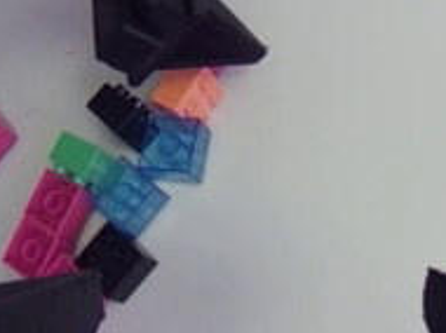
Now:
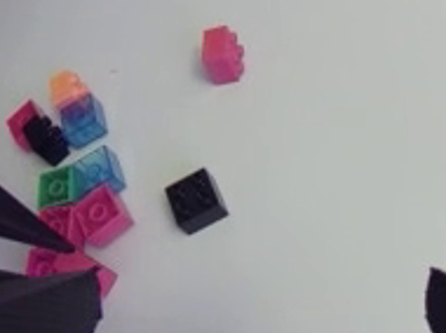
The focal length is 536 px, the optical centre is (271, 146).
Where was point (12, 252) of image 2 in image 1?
out of view
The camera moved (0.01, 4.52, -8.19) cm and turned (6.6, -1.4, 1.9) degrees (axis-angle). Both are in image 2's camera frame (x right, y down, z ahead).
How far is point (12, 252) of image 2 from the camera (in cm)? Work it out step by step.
Same point in image 1: out of view, so can't triangulate
Depth ≈ 39.2 cm
